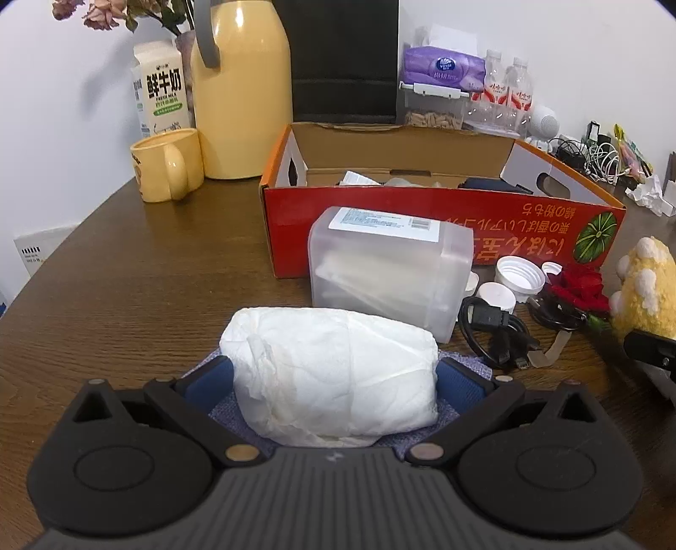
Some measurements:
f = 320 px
Query: Need the closer of the spot at pixel (95, 300) and the spot at pixel (284, 406) to the camera. Answer in a sentence.
Result: Of the spot at pixel (95, 300) and the spot at pixel (284, 406), the one in front from the camera's view is the spot at pixel (284, 406).
Query: Need the closer of the spot at pixel (72, 199) and the spot at pixel (339, 58) to the camera. Answer in a sentence.
Result: Of the spot at pixel (72, 199) and the spot at pixel (339, 58), the one in front from the camera's view is the spot at pixel (339, 58).
Query: Need the closer of the spot at pixel (96, 187) and the spot at pixel (256, 425) to the camera. Answer in a sentence.
Result: Of the spot at pixel (96, 187) and the spot at pixel (256, 425), the one in front from the camera's view is the spot at pixel (256, 425).
Query: I'd like the distance from the camera to the spot at pixel (70, 275). Answer in a sentence.
Result: From where the picture was taken, the spot at pixel (70, 275) is about 23.5 centimeters away.
Query: Measure the straight-line distance from the spot at pixel (339, 58) to the spot at pixel (96, 187). Answer in a sentence.
Result: Measured point to point, the spot at pixel (339, 58) and the spot at pixel (96, 187) are 66.8 centimeters apart.
